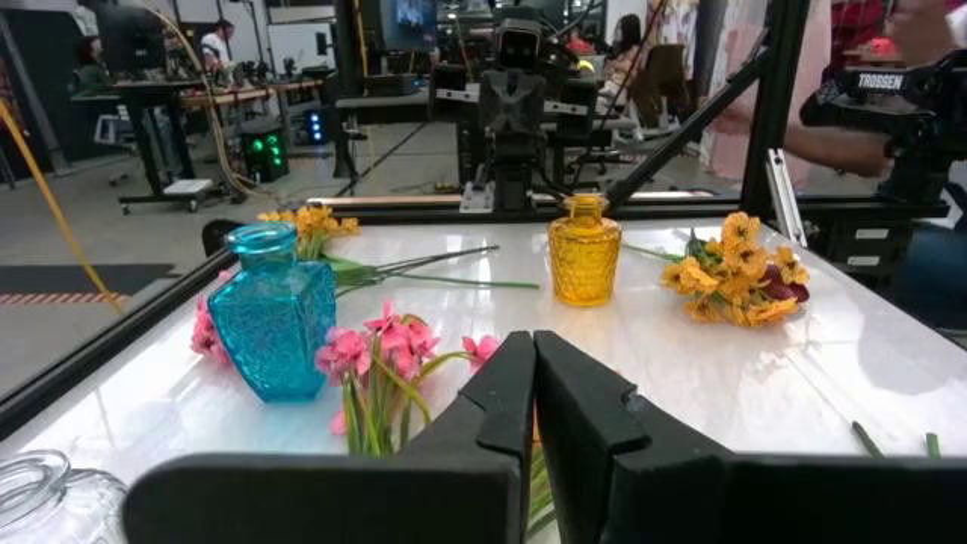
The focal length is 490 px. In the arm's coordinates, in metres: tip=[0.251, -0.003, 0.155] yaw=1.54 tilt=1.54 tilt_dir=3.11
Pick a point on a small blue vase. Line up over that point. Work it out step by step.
Small blue vase: at (272, 330)
Spot straight below the gripper: below the image
Error right in the image ≈ -0.159 m
Error up in the image ≈ 0.197 m
Image right, in the arm's axes = (cos(yaw), sin(yaw)) = (cos(1.54), sin(1.54)) = (0.031, 1.000)
Image up, in the arm's axes = (-sin(yaw), cos(yaw)) = (-1.000, 0.031)
Move = error right * image right + error up * image up = -0.159 * (0.031, 1.000) + 0.197 * (-1.000, 0.031) = (-0.202, -0.153) m
Goal = tip + move = (0.251, -0.003) + (-0.202, -0.153) = (0.049, -0.156) m
Length of the move = sqrt((-0.202)^2 + (-0.153)^2) = 0.253 m
Lined up already (within 0.02 m)? 0.253 >= 0.02, so no
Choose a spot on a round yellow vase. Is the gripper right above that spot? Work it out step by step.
Round yellow vase: at (583, 260)
Spot straight below the gripper: below the image
Error right in the image ≈ 0.076 m
Error up in the image ≈ 0.346 m
Image right, in the arm's axes = (cos(yaw), sin(yaw)) = (cos(1.54), sin(1.54)) = (0.031, 1.000)
Image up, in the arm's axes = (-sin(yaw), cos(yaw)) = (-1.000, 0.031)
Move = error right * image right + error up * image up = 0.076 * (0.031, 1.000) + 0.346 * (-1.000, 0.031) = (-0.344, 0.087) m
Goal = tip + move = (0.251, -0.003) + (-0.344, 0.087) = (-0.093, 0.084) m
Length of the move = sqrt((-0.344)^2 + 0.087^2) = 0.355 m
Lined up (within 0.02 m)? 0.355 >= 0.02, so no
